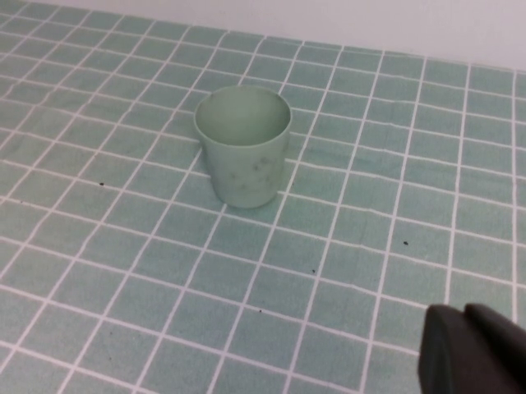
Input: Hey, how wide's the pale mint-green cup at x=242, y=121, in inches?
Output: 2.6
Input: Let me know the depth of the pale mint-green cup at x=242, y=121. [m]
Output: 0.435
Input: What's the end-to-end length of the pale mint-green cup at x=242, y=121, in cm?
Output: 10.3
